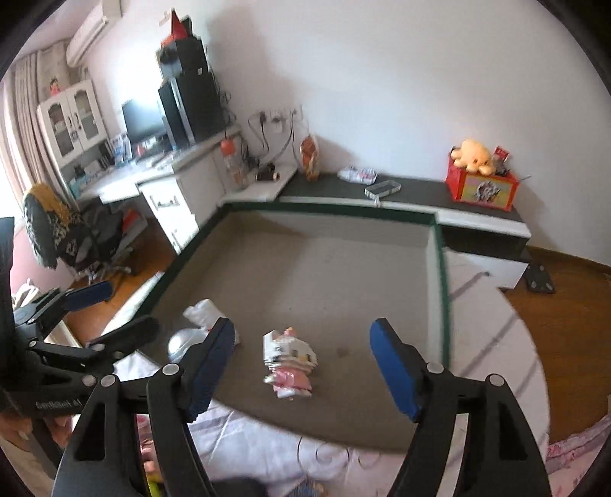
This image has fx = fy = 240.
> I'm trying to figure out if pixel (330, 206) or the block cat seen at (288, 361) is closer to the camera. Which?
the block cat seen at (288, 361)
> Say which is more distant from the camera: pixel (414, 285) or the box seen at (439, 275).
pixel (414, 285)
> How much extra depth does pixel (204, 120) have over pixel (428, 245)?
26.5 inches
